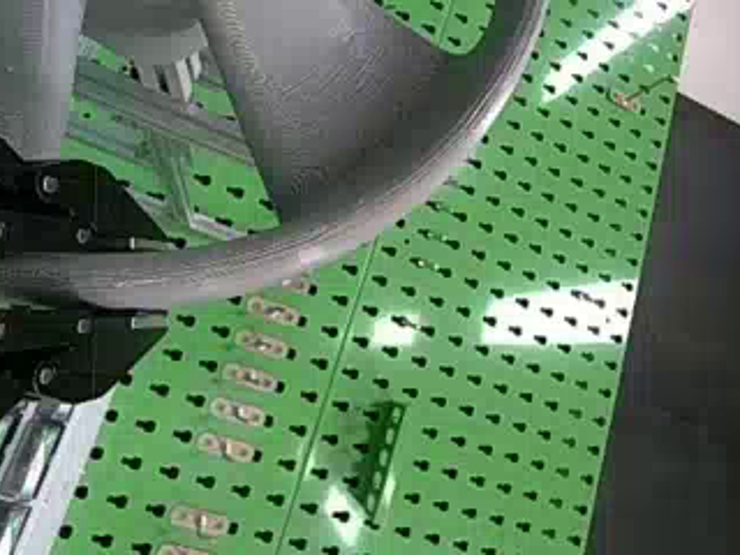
> What depth does the camera see the surface at (648, 417) at in millimetres?
around 979 millimeters
> What's the straight distance from the surface at (657, 160) over to the surface at (648, 417) in millimetres?
around 504 millimeters
> the depth at the surface at (539, 230) in millimetres?
around 877 millimeters
> Please identify which of the surface at (169, 343) and the surface at (560, 516) is nearest the camera.
the surface at (169, 343)
> Report the depth value at the surface at (727, 255). (Unit: millimetres)
around 1074 millimeters
> From the surface at (727, 255), how far is the surface at (560, 516) in millimetres?
around 687 millimeters
> What depth would a depth sensor at the camera report for the surface at (667, 126) in millimetres?
around 990 millimeters
> Tell me the distance from the viewpoint to the surface at (657, 160). (Unit: millimetres)
around 971 millimeters
